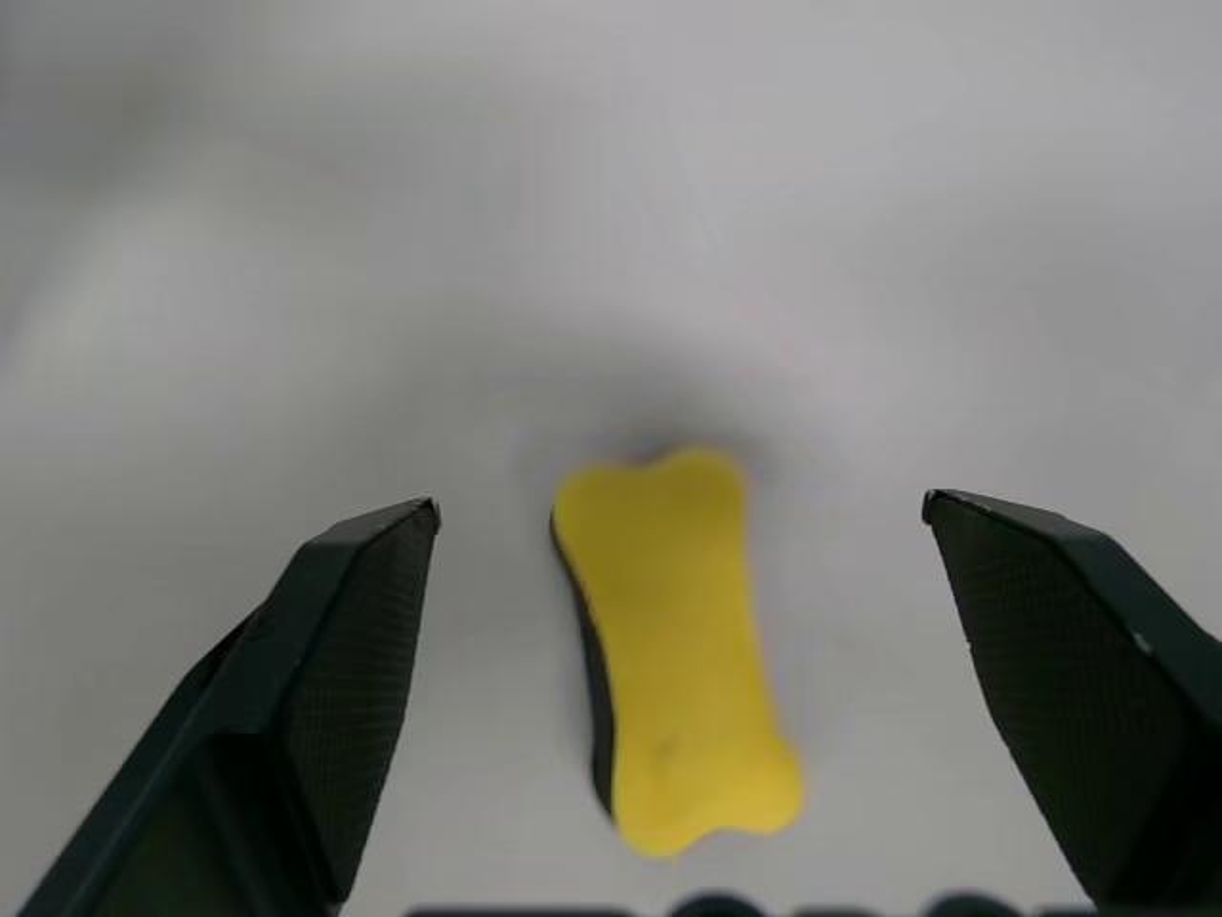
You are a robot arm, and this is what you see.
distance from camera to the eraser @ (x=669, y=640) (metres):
0.14
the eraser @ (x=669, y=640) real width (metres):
0.03
